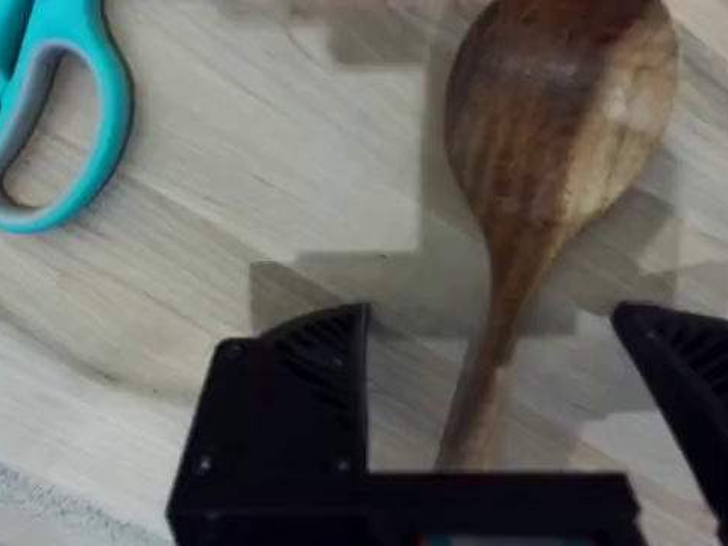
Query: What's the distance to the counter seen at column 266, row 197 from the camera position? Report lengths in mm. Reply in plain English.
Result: Depth: 192 millimeters.
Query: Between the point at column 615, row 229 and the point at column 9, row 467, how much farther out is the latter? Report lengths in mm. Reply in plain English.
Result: The point at column 9, row 467 sits 32 millimeters further back.
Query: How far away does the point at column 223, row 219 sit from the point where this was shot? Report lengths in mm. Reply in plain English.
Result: Maybe 194 millimeters.
